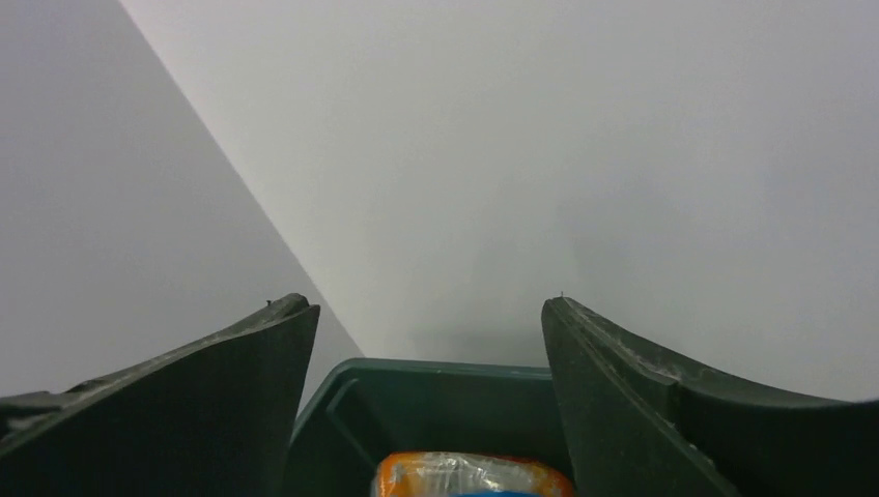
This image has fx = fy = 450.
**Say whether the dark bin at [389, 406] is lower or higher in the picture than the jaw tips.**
Lower

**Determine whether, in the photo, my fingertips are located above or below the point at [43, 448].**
Above

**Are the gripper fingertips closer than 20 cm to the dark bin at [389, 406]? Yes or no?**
No

